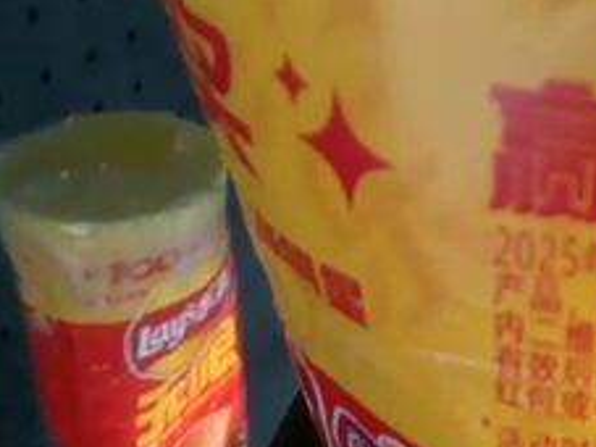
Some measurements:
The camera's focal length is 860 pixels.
Prompt: Could you estimate how far the point at (111, 445) is from the camera (cm)? Reply in plain English.
Response: The range from the camera to the point at (111, 445) is 30.8 centimeters.

Prompt: Please give distance of the point at (111, 445) from the point at (101, 145). In cm, please. Reply in plain English.
Response: The distance of the point at (111, 445) from the point at (101, 145) is about 10.0 centimeters.

Prompt: Estimate the distance between the camera and the point at (164, 432). In cm, please. Reply in plain English.
Response: The depth of the point at (164, 432) is 31.6 centimeters.

Prompt: In terms of distance to the camera, which is greater: the point at (192, 185) or the point at (195, 432)? Reply in plain English.
Response: Given the point at (192, 185) and the point at (195, 432), the farther one from the lens is the point at (195, 432).

Prompt: How far back from the lens is the point at (80, 406) (cm)? Reply in plain English.
Response: The point at (80, 406) lies at roughly 29.9 centimeters from the camera.

